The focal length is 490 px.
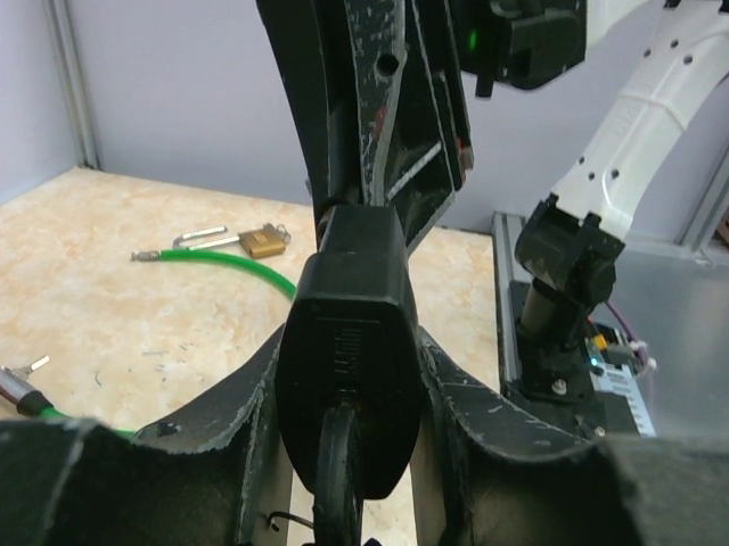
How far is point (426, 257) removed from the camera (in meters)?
0.67

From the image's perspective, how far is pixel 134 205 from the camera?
0.73 metres

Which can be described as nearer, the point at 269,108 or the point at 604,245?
the point at 604,245

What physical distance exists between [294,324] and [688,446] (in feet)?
0.25

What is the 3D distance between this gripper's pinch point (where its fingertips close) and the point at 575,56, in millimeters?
239

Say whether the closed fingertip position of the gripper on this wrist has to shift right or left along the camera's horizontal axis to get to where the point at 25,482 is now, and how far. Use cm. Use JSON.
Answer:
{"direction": "left", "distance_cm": 1.8}

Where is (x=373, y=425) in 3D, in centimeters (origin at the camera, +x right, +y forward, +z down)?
(0.2, 10.8, 3.4)

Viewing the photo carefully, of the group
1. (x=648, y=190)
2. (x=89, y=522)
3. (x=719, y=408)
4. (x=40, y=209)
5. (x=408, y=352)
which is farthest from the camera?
(x=648, y=190)

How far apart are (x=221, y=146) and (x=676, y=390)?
0.73m

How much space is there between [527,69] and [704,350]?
441 mm

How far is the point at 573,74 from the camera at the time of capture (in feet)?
2.22

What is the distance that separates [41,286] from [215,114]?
0.40 m

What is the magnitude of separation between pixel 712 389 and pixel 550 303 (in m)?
0.19

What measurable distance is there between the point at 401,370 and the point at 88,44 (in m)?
0.91

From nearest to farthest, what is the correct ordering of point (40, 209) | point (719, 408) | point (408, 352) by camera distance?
point (408, 352), point (719, 408), point (40, 209)

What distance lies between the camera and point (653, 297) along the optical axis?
0.63 metres

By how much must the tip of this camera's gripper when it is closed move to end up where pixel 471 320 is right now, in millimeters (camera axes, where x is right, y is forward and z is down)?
(125, 416, 35)

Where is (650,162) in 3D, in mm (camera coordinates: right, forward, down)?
(245, 425, -95)

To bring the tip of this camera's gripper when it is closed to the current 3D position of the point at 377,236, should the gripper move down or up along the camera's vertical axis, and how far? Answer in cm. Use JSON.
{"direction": "up", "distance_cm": 2.8}

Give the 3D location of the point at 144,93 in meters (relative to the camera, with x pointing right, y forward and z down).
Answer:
(-0.369, 0.808, -0.300)

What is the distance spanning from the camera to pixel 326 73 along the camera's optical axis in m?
0.17

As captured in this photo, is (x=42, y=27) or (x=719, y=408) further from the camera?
(x=42, y=27)

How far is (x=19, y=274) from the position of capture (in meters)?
0.56

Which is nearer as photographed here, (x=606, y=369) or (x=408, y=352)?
(x=408, y=352)

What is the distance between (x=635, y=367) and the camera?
0.51 metres

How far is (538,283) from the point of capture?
49.7cm

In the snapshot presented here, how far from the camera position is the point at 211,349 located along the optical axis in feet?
1.58
